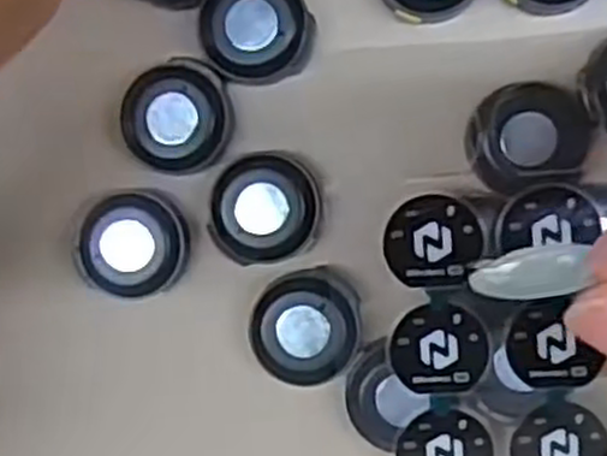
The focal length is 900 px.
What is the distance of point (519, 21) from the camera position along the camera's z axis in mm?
239

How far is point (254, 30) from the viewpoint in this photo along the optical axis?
0.764 ft

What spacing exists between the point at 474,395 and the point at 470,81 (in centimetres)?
8.2

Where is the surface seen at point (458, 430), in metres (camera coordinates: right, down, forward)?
(0.039, 0.052, 0.233)

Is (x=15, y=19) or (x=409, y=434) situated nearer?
(x=15, y=19)

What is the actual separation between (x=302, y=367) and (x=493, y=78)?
0.091m

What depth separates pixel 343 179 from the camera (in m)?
0.244

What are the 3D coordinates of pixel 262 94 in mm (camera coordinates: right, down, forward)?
(-11, -36, 243)

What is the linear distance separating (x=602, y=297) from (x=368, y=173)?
105 mm

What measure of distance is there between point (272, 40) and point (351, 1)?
2.6 cm

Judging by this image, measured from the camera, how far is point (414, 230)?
0.227 metres

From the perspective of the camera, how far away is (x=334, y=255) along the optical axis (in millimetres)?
245

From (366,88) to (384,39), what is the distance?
1.4 cm

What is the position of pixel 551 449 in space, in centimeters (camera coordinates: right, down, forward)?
(6.3, 5.6, 23.4)

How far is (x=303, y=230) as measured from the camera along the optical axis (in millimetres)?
238

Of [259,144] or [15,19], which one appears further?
[259,144]

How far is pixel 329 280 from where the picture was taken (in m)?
0.232

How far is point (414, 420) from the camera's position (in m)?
0.234

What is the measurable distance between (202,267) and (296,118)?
4.9 centimetres

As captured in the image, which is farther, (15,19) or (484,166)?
(484,166)

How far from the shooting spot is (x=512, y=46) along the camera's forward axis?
0.784ft
